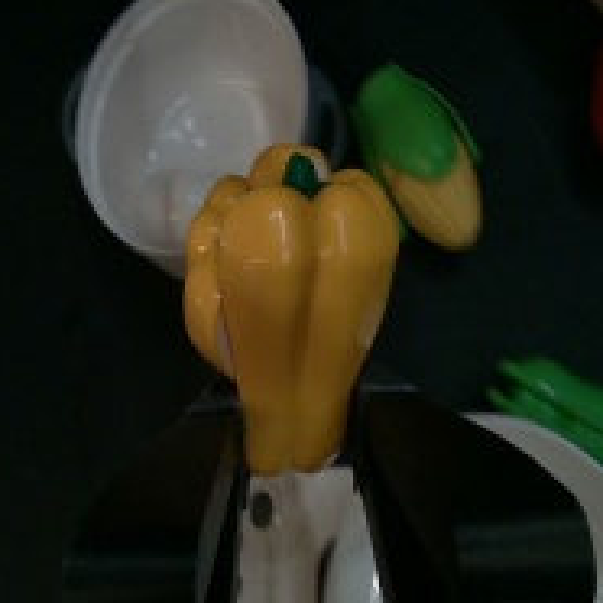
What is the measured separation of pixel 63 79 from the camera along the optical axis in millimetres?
337

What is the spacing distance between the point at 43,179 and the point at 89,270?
64 mm

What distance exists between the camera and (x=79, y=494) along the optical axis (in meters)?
0.261

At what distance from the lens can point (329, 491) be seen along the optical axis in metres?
0.219

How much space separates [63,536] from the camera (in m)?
0.256

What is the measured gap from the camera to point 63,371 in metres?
0.281

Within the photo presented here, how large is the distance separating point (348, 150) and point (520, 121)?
93mm

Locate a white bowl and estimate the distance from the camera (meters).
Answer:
[179, 89], 0.280 meters

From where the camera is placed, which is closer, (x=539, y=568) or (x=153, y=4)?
(x=539, y=568)

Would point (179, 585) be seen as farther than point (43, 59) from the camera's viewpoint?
No

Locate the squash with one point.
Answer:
(293, 299)

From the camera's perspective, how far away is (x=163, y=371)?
0.273 m

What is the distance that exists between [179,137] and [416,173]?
0.129m

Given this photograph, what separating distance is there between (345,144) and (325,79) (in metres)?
0.043

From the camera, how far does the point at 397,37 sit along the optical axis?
30.8cm

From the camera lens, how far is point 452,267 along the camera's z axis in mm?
266

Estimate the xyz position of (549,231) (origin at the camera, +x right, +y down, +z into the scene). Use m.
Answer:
(0.125, -0.026, 0.264)

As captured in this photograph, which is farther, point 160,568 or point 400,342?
point 400,342

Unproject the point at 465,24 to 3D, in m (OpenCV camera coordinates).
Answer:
(0.095, -0.120, 0.303)
